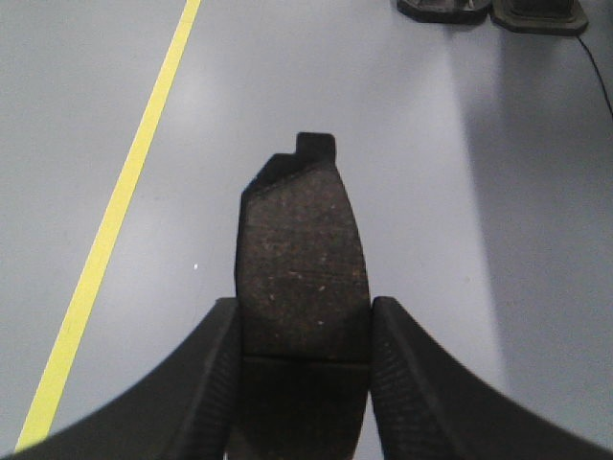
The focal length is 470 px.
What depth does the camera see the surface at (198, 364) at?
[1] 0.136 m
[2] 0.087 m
[2] 0.087 m
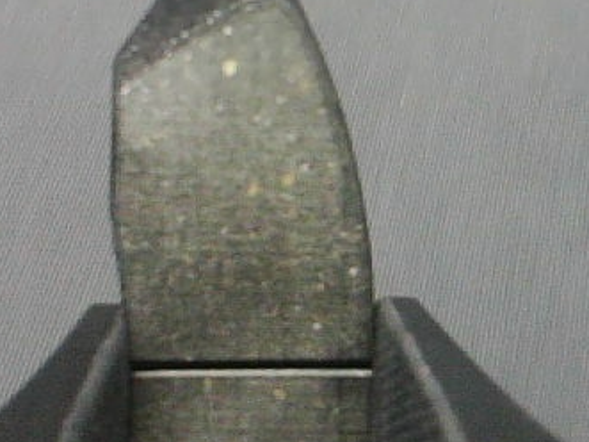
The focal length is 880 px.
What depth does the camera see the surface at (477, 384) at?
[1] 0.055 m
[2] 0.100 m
[2] 0.100 m
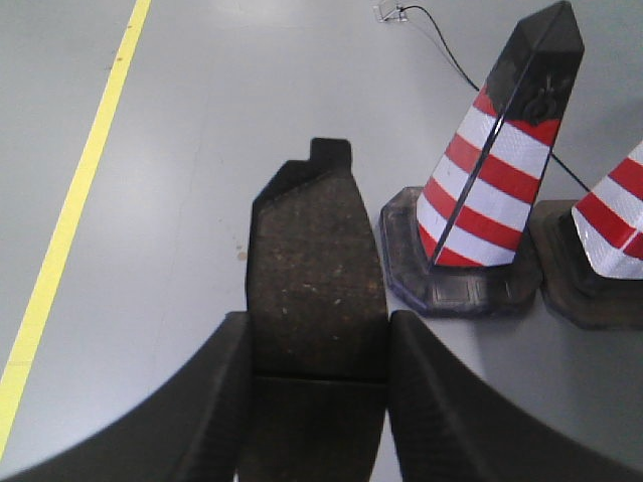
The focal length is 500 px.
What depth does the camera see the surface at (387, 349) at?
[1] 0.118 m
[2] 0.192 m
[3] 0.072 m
[1] 0.118 m
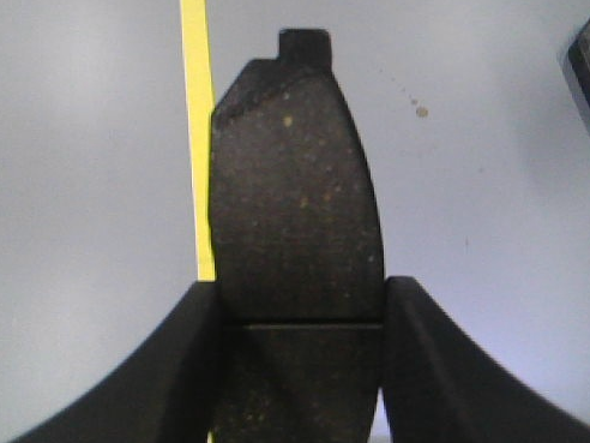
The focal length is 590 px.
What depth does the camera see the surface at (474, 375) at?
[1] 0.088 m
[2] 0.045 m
[1] 0.088 m
